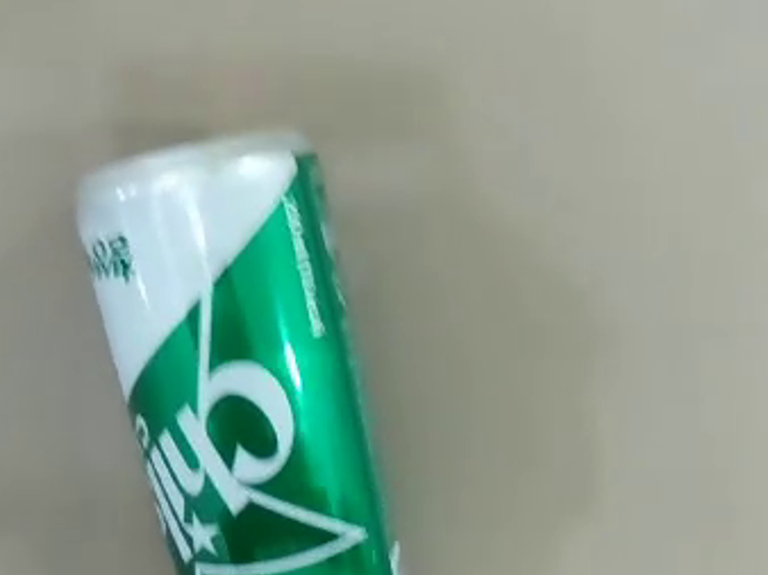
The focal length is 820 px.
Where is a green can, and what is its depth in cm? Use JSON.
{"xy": [251, 526], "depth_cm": 16.3}
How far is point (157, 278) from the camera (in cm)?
15.0
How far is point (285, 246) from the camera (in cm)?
15.1
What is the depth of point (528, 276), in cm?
20.3
